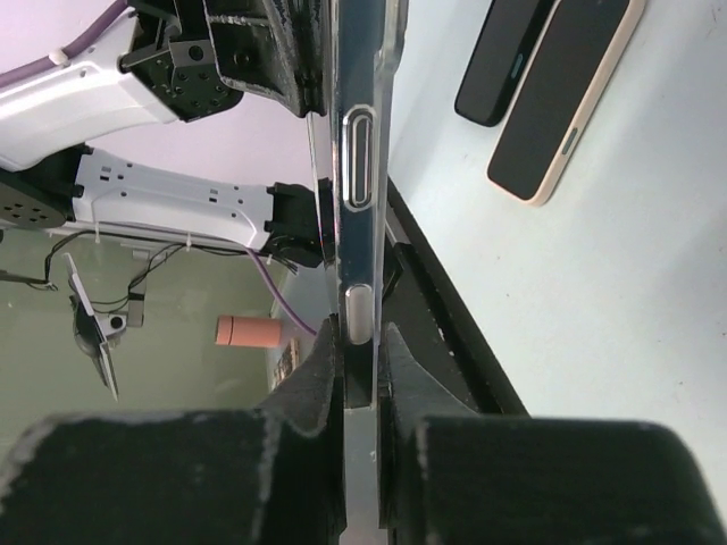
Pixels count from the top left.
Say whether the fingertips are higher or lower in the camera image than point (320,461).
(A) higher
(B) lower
A
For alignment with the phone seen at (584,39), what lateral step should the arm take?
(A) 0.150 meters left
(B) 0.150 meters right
B
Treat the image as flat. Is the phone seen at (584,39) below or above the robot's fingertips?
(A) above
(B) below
A
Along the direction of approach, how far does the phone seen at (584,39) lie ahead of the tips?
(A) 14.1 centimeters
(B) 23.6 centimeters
B
